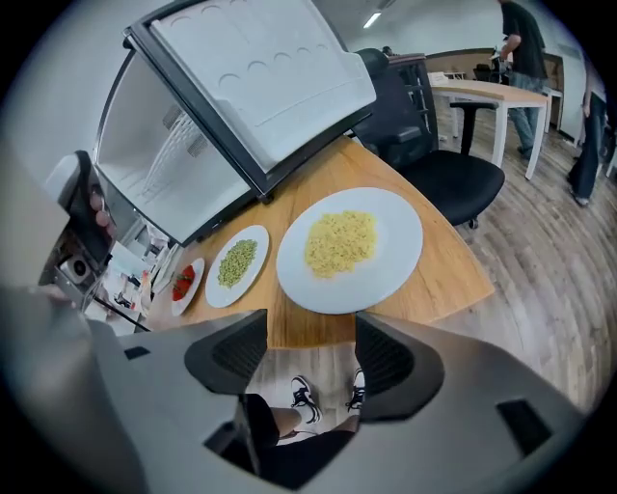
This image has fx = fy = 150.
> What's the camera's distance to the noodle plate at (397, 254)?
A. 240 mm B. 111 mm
B
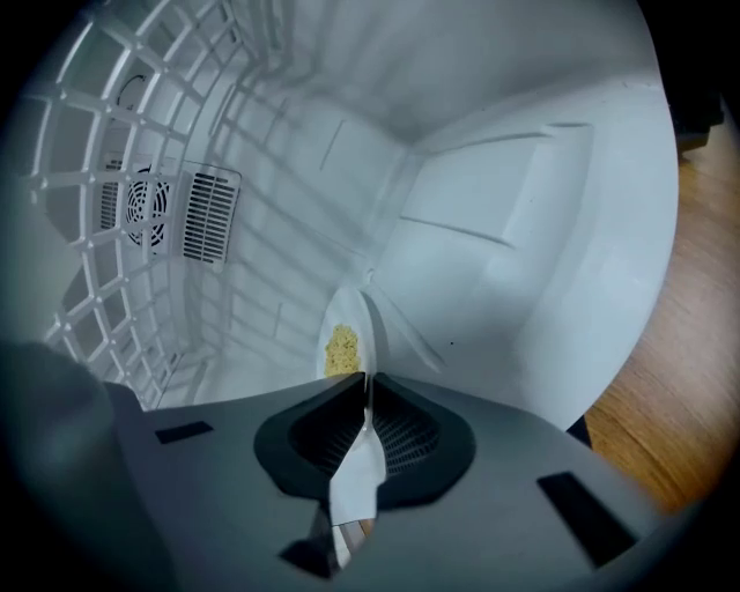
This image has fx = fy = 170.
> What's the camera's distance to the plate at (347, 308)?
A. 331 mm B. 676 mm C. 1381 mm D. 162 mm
D
